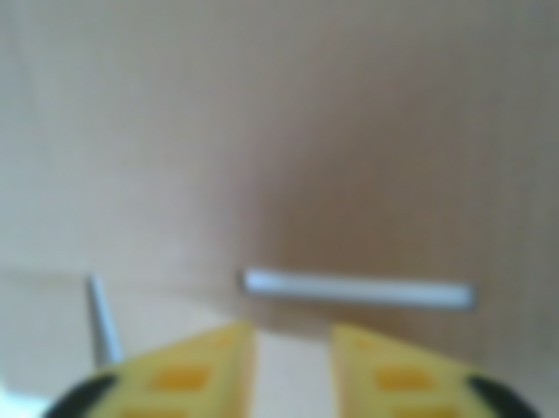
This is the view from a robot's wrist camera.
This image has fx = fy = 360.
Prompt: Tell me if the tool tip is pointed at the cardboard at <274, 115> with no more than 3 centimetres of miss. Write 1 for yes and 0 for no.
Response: 0

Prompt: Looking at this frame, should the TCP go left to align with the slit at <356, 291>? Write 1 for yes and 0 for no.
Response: 0

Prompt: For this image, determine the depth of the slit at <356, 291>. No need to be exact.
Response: 9 centimetres.

